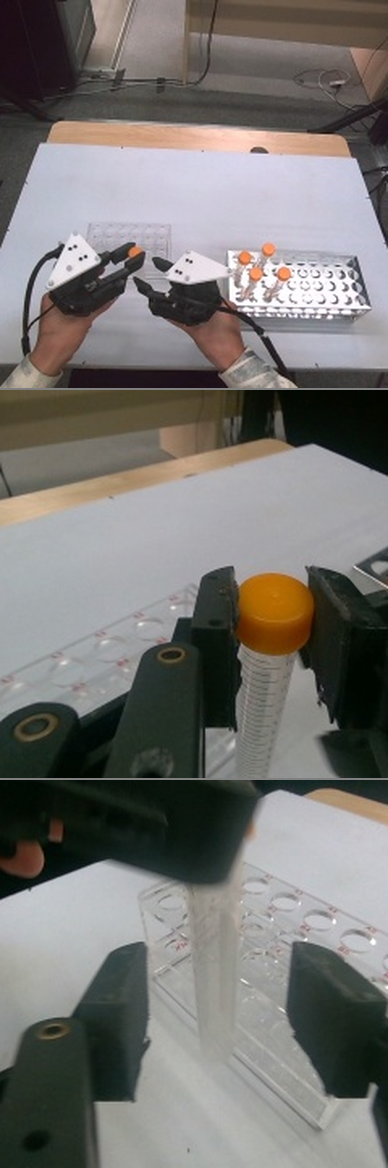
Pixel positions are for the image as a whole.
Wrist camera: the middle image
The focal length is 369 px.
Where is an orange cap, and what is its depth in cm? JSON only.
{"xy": [275, 613], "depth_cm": 9.3}
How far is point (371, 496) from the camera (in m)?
0.525
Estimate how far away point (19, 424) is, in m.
1.338
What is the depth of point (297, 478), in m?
0.547
